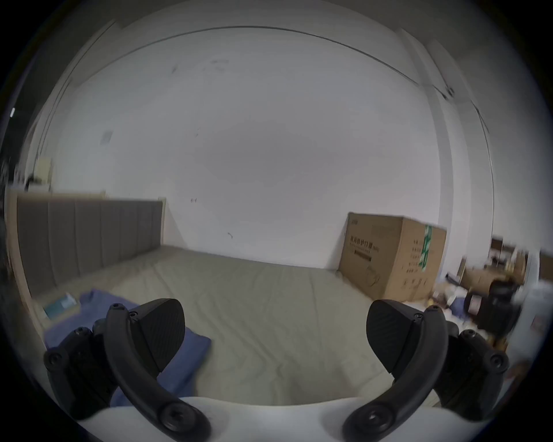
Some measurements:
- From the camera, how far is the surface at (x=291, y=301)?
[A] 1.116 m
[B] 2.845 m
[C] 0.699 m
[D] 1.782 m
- C
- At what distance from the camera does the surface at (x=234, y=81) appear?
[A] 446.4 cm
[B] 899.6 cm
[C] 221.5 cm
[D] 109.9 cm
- D
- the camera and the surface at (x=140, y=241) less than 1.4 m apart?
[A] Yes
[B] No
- A
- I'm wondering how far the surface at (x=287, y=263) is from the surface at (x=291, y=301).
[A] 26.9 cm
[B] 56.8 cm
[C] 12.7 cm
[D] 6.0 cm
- B
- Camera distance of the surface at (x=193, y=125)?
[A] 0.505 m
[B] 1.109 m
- B
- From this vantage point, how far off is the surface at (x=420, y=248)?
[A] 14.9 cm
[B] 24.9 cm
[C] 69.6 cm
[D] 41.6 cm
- C
